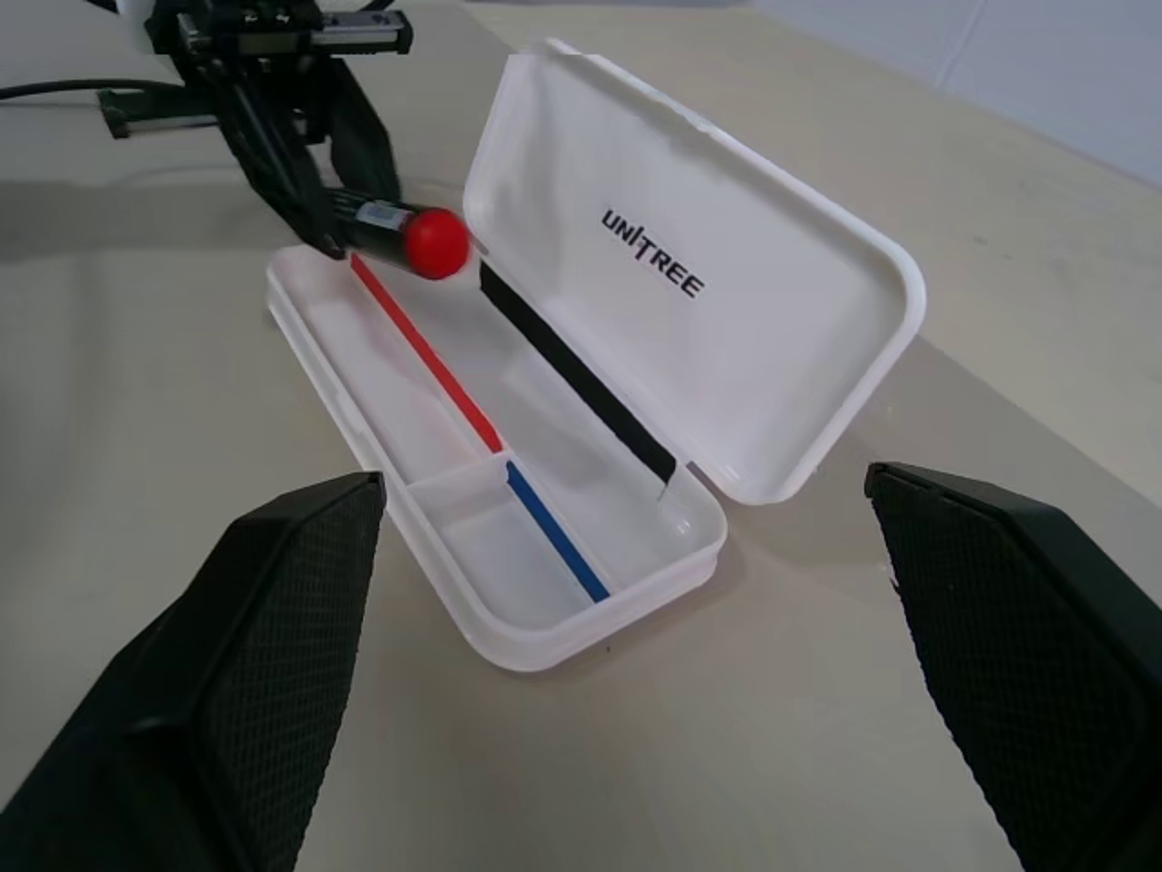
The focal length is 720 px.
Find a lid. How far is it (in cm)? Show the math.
Pixel: (745, 313)
Endpoints: (592, 367), (745, 149)
Apparent size = √((745 - 592)² + (367 - 149)²) = 266 px
True size ≈ 9.5 cm
Distance = focal length · true size / apparent size = 720 · 9.5 / 266 = 25.7 cm
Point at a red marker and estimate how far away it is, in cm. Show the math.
Pixel: (429, 240)
Endpoints: (341, 226), (470, 250)
Apparent size = √((470 - 341)² + (250 - 226)²) = 131 px
True size ≈ 4.7 cm
Distance = focal length · true size / apparent size = 720 · 4.7 / 131 = 25.8 cm
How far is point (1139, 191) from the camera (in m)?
0.541
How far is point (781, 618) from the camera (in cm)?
21.9
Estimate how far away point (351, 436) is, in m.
0.245
